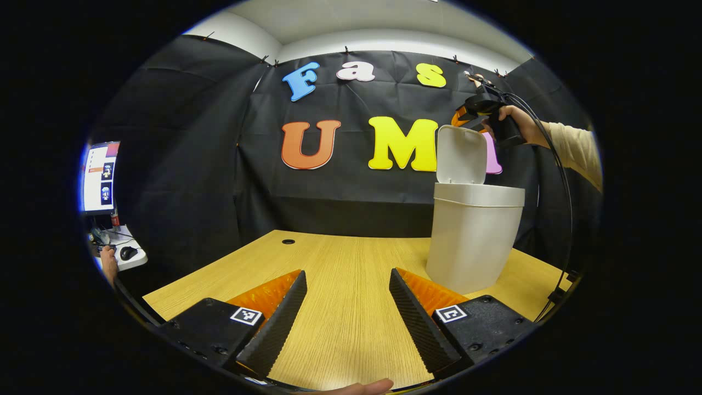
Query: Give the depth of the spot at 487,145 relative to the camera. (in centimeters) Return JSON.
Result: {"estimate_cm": 62.2}
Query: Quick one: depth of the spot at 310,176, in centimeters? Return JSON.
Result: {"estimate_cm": 76.3}
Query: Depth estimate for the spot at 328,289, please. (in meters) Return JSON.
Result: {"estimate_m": 0.329}
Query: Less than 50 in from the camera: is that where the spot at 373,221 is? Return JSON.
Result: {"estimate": true}
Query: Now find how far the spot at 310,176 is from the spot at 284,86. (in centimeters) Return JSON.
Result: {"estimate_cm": 67.6}
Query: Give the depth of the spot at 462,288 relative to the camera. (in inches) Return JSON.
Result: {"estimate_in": 10.8}
